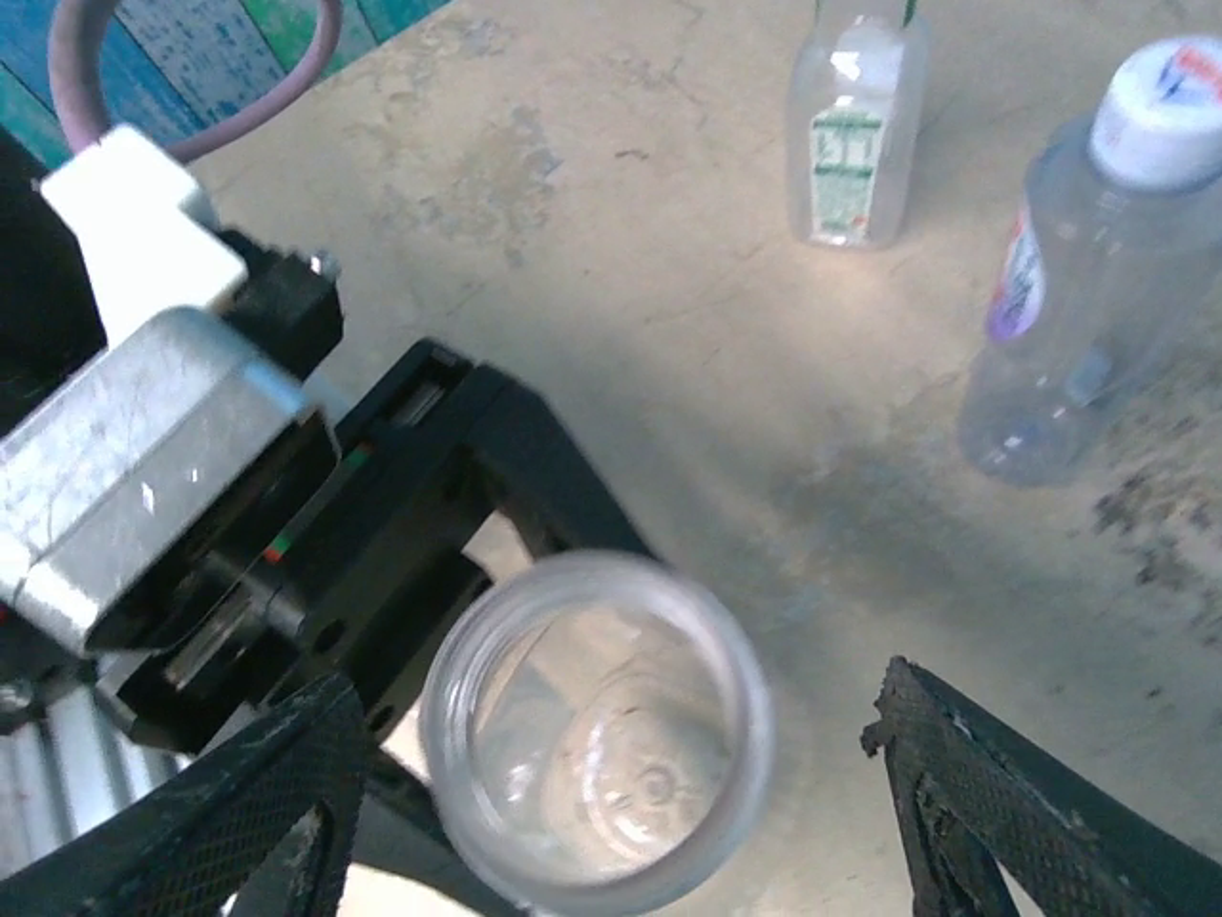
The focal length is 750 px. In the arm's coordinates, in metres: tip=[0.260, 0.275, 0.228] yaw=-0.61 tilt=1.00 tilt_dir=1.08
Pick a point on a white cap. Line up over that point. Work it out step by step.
White cap: pixel (1156, 138)
Spot straight below the gripper: (738, 811)
Error right in the picture ≈ 0.121 m
Error up in the picture ≈ 0.132 m
Picture right, in the arm's axes = (cos(yaw), sin(yaw)) = (cos(-0.61), sin(-0.61)) = (0.820, -0.573)
Picture up, in the arm's axes = (-sin(yaw), cos(yaw)) = (0.573, 0.820)
Move = error right · picture right + error up · picture up = 0.121 · (0.820, -0.573) + 0.132 · (0.573, 0.820) = (0.175, 0.039) m
Target = tip + move = (0.260, 0.275) + (0.175, 0.039) = (0.435, 0.314) m
Length of the move = √(0.175² + 0.039²) = 0.179 m
Already lined up (within 0.02 m)? 0.179 ≥ 0.02, so no
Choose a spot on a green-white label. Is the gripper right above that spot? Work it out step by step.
Green-white label: pixel (846, 134)
Spot straight below the gripper: (738, 811)
Error right in the picture ≈ 0.076 m
Error up in the picture ≈ 0.269 m
Picture right, in the arm's axes = (cos(yaw), sin(yaw)) = (cos(-0.61), sin(-0.61)) = (0.820, -0.573)
Picture up, in the arm's axes = (-sin(yaw), cos(yaw)) = (0.573, 0.820)
Move = error right · picture right + error up · picture up = 0.076 · (0.820, -0.573) + 0.269 · (0.573, 0.820) = (0.216, 0.177) m
Target = tip + move = (0.260, 0.275) + (0.216, 0.177) = (0.476, 0.452) m
Length of the move = √(0.216² + 0.177²) = 0.279 m
Lined up (within 0.02 m)? 0.279 ≥ 0.02, so no
